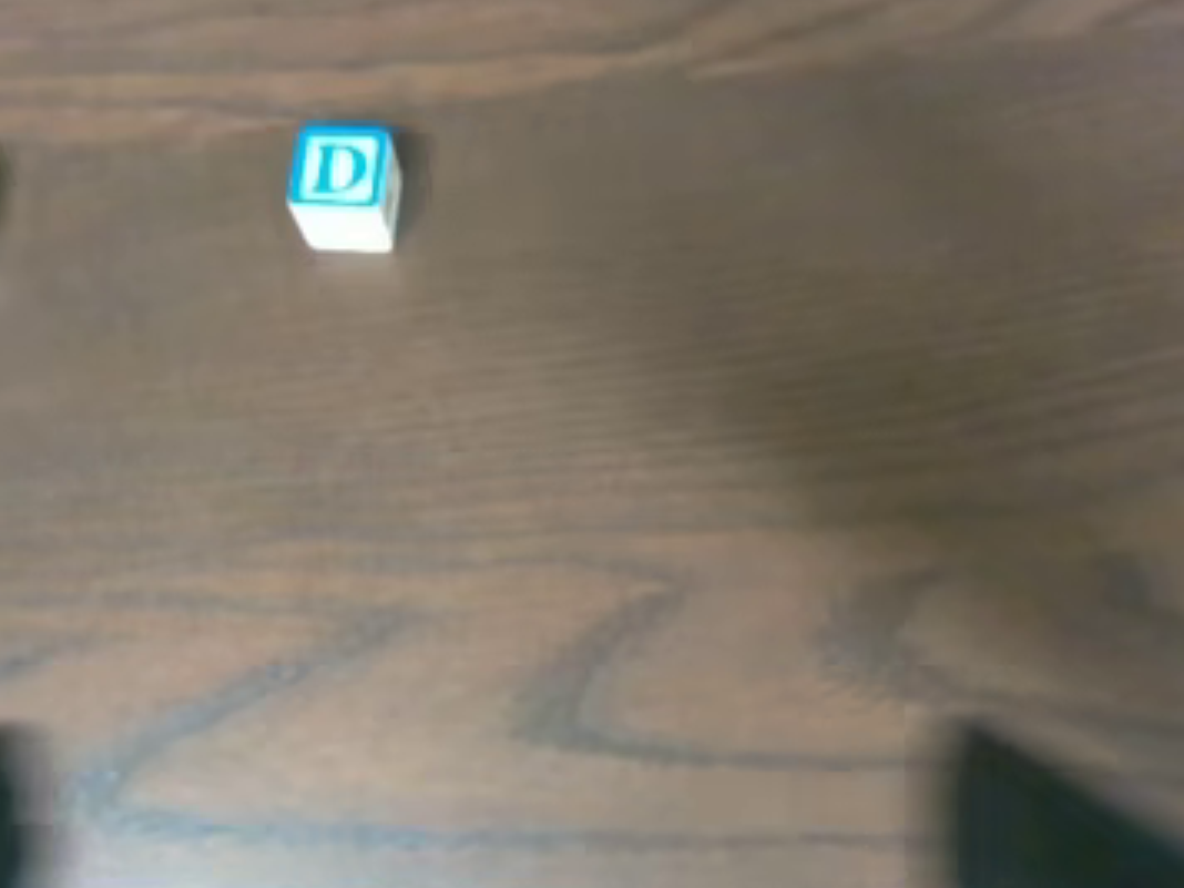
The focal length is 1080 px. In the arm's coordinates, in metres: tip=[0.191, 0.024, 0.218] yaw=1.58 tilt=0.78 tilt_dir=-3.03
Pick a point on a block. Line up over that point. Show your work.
Block: pixel (340, 191)
Where the gripper would land: (550, 803)
Gap right in the image ≈ -0.062 m
Gap up in the image ≈ 0.185 m
Image right, in the arm's axes = (cos(yaw), sin(yaw)) = (cos(1.58), sin(1.58)) = (-0.009, 1.000)
Image up, in the arm's axes = (-sin(yaw), cos(yaw)) = (-1.000, -0.009)
Move = gap right × image right + gap up × image up = -0.062 × (-0.009, 1.000) + 0.185 × (-1.000, -0.009) = (-0.184, -0.064) m
Target = tip + move = (0.191, 0.024) + (-0.184, -0.064) = (0.007, -0.040) m
Distance to move = √((-0.184)² + (-0.064)²) = 0.195 m
Lined up already (within 0.02 m)? 0.195 ≥ 0.02, so no
